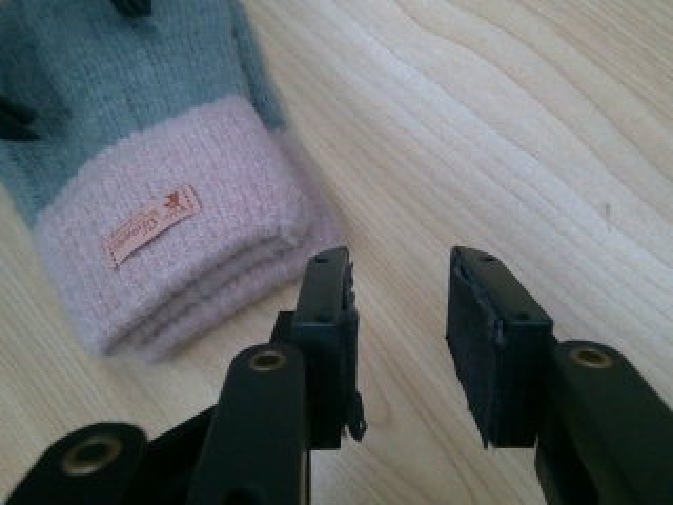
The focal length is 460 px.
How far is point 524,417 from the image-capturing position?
0.240 feet

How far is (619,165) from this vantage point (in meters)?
0.152

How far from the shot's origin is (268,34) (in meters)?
0.181

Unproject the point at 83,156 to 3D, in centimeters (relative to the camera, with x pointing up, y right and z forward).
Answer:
(3.1, -8.3, 15.4)

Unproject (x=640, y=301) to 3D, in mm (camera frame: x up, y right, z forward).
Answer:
(-16, 100, 144)

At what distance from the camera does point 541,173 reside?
15.6 cm

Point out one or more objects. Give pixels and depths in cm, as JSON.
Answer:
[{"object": "glove", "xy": [141, 179], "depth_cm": 14.0}]

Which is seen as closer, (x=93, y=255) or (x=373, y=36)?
(x=93, y=255)

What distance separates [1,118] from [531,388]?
0.171 m

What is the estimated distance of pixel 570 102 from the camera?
159 mm

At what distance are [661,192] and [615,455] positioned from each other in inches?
5.31

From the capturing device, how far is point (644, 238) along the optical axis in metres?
0.147

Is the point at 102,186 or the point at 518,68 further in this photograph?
the point at 518,68

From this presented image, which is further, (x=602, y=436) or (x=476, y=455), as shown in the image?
(x=476, y=455)

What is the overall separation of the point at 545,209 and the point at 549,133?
1.10 inches

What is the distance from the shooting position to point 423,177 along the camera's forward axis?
162 mm

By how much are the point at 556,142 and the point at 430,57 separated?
0.183ft

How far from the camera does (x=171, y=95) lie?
160 mm
